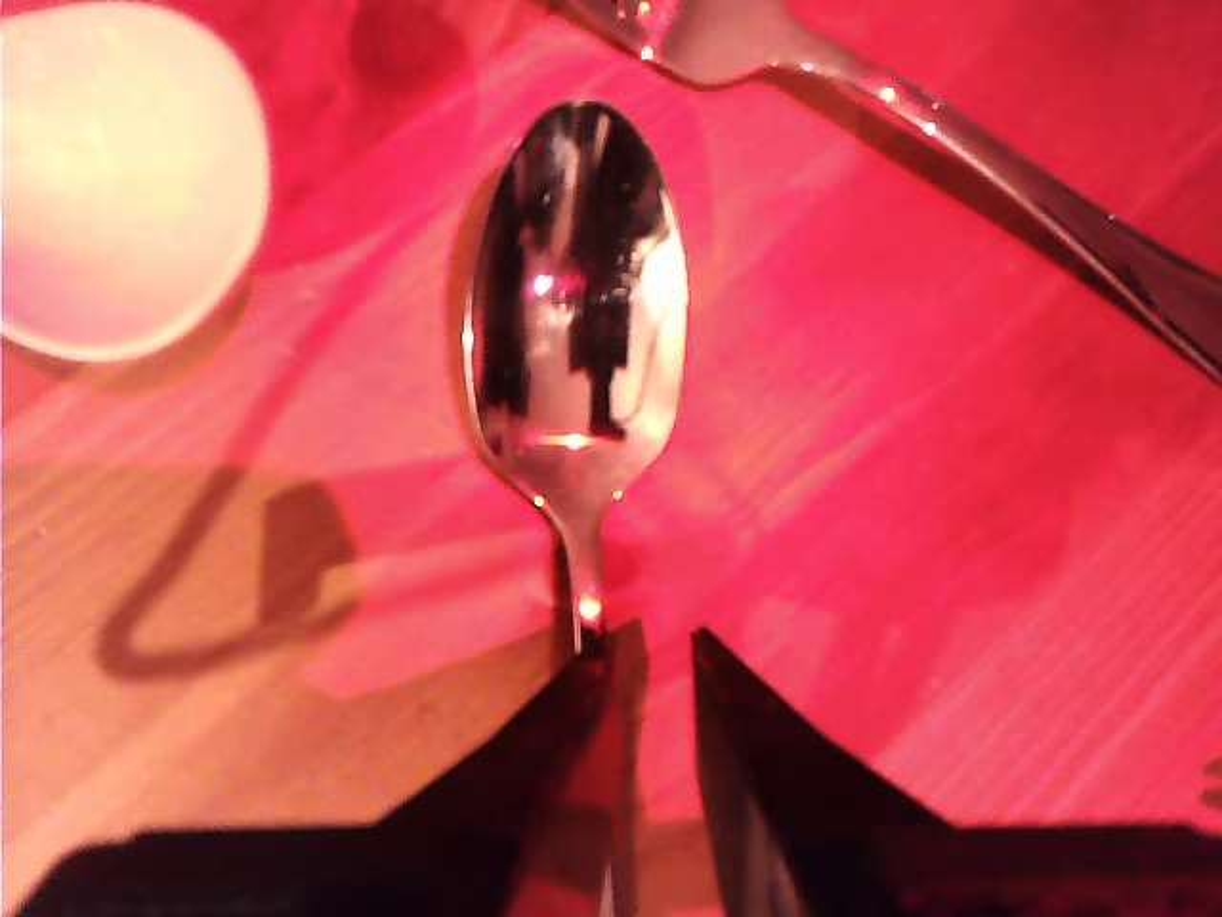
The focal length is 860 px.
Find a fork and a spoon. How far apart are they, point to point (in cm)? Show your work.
Fork: pixel (711, 42), depth ~ 15.4 cm
Spoon: pixel (575, 316), depth ~ 13.8 cm
Gap across the image ~ 5.6 cm
Depth gap = 15.4 - 13.8 = 1.6 cm
Total distance = sqrt(gap across the image**2 + depth gap**2) = sqrt(5.6**2 + 1.6**2) = 5.8 cm
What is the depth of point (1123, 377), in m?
0.18
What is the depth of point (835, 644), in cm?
16.8
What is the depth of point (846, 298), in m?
0.17
